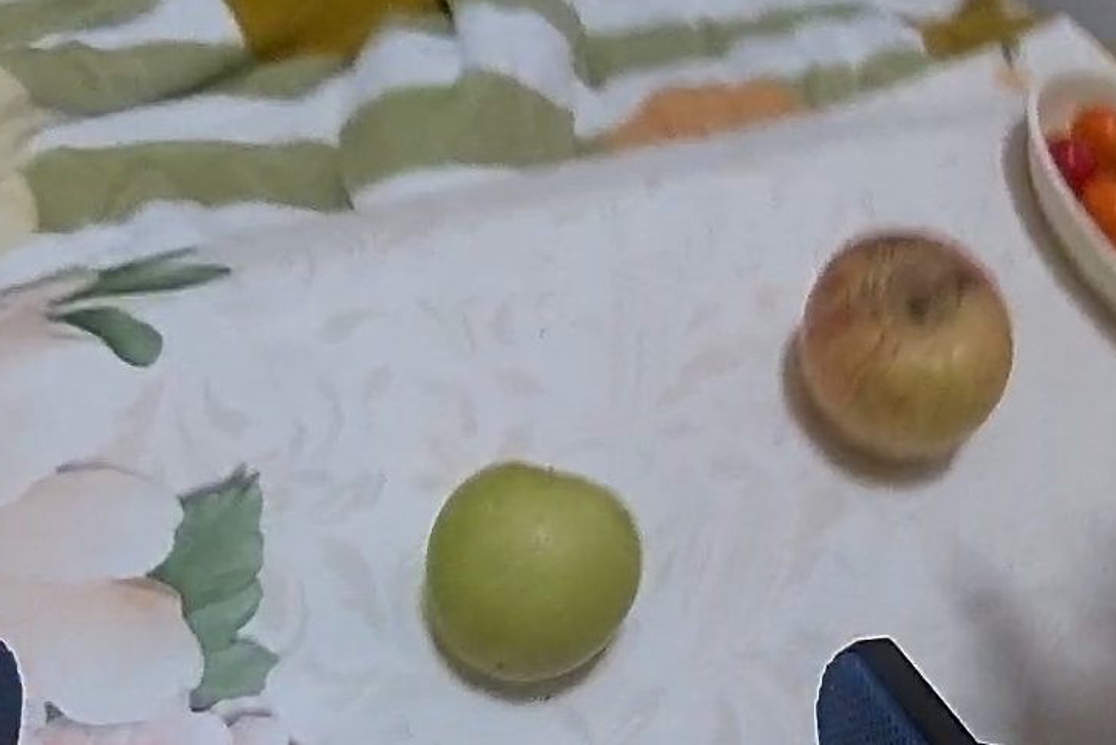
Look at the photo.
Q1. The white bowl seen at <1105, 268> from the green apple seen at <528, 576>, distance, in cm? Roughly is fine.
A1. 30

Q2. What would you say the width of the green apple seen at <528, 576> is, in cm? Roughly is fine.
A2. 5

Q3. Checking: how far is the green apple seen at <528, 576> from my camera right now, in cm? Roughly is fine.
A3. 22

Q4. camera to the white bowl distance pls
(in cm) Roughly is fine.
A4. 32

